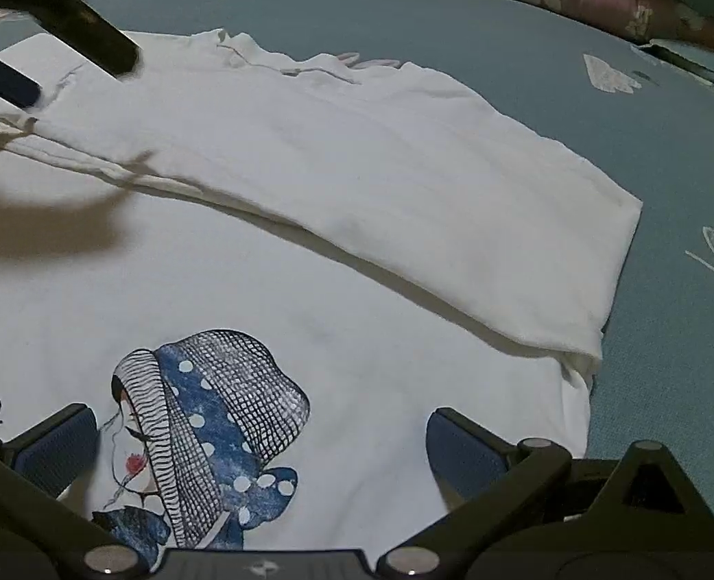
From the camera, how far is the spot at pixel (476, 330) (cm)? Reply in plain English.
Looking through the camera, the spot at pixel (476, 330) is about 18 cm away.
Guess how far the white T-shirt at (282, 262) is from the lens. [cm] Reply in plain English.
The camera sees the white T-shirt at (282, 262) at a depth of 19 cm.
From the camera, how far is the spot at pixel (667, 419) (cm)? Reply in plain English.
Seen from the camera, the spot at pixel (667, 419) lies at a depth of 17 cm.
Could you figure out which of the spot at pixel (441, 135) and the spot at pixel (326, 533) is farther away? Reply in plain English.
Of the pair the spot at pixel (441, 135) and the spot at pixel (326, 533), the one farther out is the spot at pixel (441, 135).
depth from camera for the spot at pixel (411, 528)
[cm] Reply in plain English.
The z-distance from the camera to the spot at pixel (411, 528) is 13 cm.
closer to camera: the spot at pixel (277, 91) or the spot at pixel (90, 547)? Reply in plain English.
Of the spot at pixel (277, 91) and the spot at pixel (90, 547), the one in front from the camera's view is the spot at pixel (90, 547).
